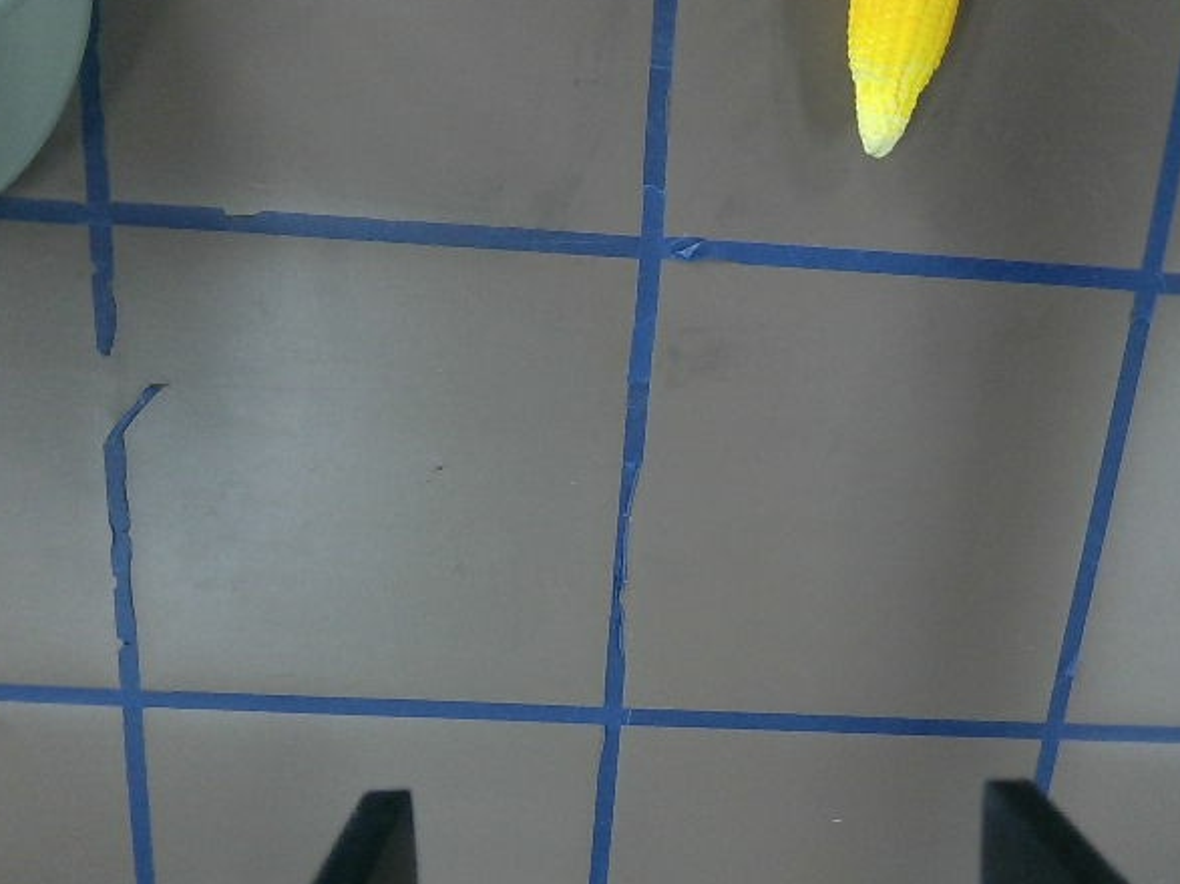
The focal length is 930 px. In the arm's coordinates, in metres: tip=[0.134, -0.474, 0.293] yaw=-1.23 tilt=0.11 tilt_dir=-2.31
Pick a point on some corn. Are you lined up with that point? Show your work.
Corn: at (897, 25)
Where the gripper would land: (620, 468)
Gap right in the picture: about 0.112 m
Gap up in the picture: about 0.186 m
Picture right, in the arm's axes = (cos(yaw), sin(yaw)) = (cos(-1.23), sin(-1.23)) = (0.334, -0.942)
Picture up, in the arm's axes = (-sin(yaw), cos(yaw)) = (0.942, 0.334)
Move = gap right * picture right + gap up * picture up = 0.112 * (0.334, -0.942) + 0.186 * (0.942, 0.334) = (0.213, -0.043) m
Goal = tip + move = (0.134, -0.474) + (0.213, -0.043) = (0.347, -0.517) m
Distance to move = sqrt(0.213^2 + (-0.043)^2) = 0.217 m
Lined up (within 0.02 m)? 0.217 >= 0.02, so no
